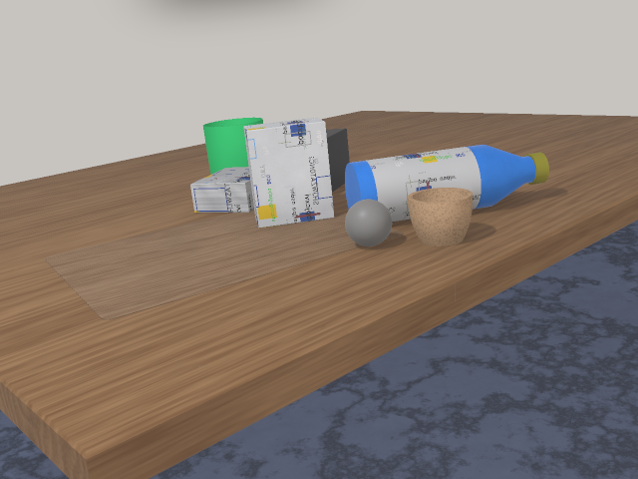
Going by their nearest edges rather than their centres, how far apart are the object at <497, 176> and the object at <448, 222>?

0.9 inches

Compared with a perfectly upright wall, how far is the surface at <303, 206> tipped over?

0°

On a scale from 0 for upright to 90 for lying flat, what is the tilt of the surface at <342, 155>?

0°

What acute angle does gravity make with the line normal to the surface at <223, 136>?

89°

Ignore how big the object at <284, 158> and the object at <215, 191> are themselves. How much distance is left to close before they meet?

1.2 inches

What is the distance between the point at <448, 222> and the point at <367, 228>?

2.6 inches

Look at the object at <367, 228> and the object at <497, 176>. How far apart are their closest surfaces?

0.6 inches

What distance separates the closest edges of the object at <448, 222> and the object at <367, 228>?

0.6 inches

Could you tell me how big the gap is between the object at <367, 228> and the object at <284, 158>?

3.4 inches

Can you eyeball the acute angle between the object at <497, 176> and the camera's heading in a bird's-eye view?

80°

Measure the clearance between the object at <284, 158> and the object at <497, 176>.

0.6 inches

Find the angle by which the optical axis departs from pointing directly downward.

74°

